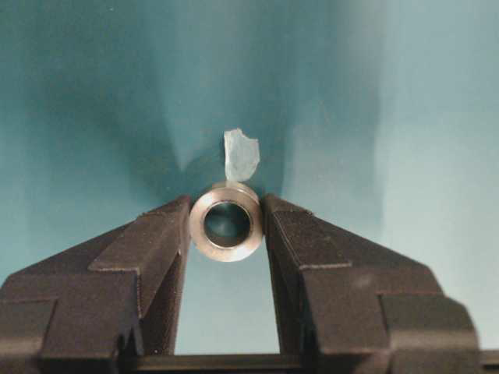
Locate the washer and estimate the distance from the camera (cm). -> (227,222), 17.8 cm
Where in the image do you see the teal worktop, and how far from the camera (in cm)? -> (405,117), 16.4 cm
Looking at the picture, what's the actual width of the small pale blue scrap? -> 1.2 cm
